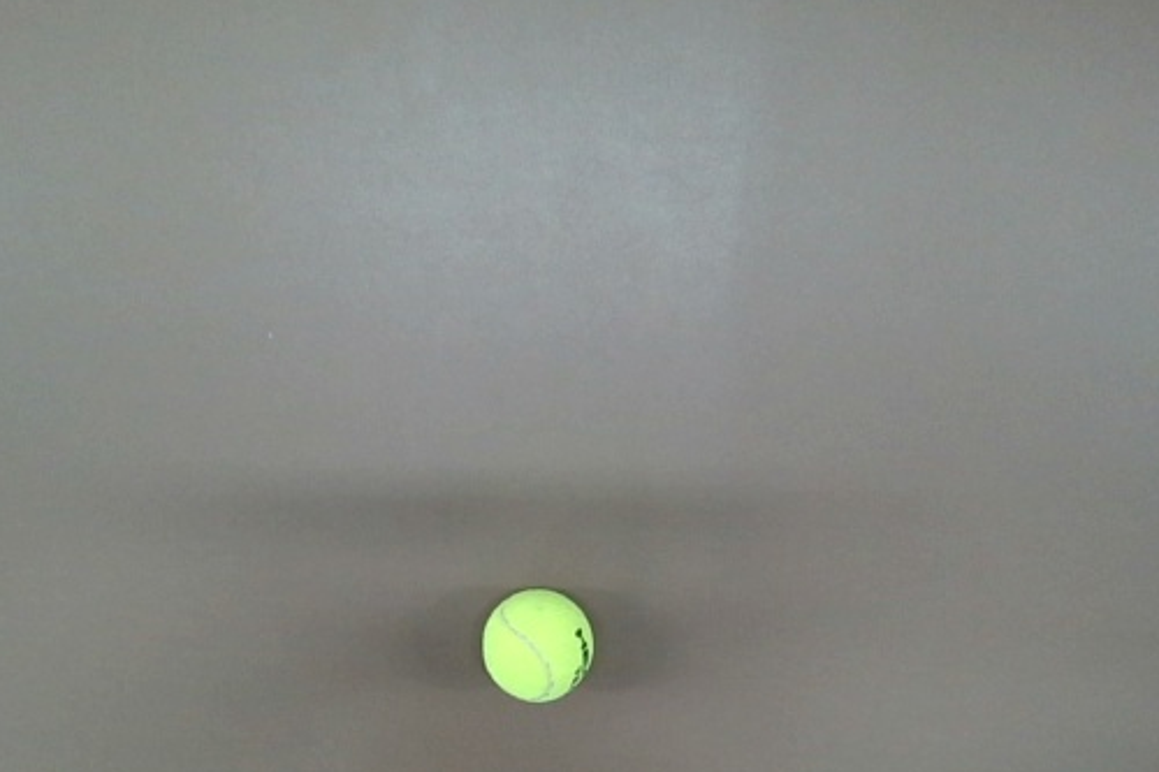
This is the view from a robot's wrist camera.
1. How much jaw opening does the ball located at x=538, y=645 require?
around 2.6 in
